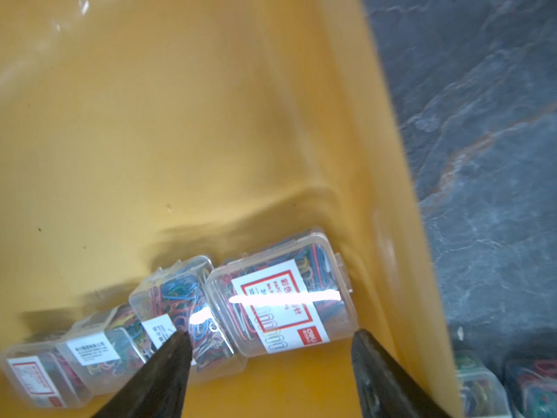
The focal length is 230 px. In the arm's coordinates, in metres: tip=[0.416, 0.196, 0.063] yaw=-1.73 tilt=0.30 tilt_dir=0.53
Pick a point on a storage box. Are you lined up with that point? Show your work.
Storage box: pixel (197, 144)
Going straight down, the gripper lands at: (281, 306)
Gap right in the picture ~ -0.051 m
Gap up in the picture ~ 0.073 m
Picture right, in the arm's axes = (cos(yaw), sin(yaw)) = (cos(-1.73), sin(-1.73)) = (-0.159, -0.987)
Picture up, in the arm's axes = (-sin(yaw), cos(yaw)) = (0.987, -0.159)
Move = gap right * picture right + gap up * picture up = -0.051 * (-0.159, -0.987) + 0.073 * (0.987, -0.159) = (0.080, 0.039) m
Goal = tip + move = (0.416, 0.196) + (0.080, 0.039) = (0.496, 0.235) m
Distance to move = sqrt(0.080**2 + 0.039**2) = 0.089 m
Lined up (within 0.02 m)? 0.089 >= 0.02, so no
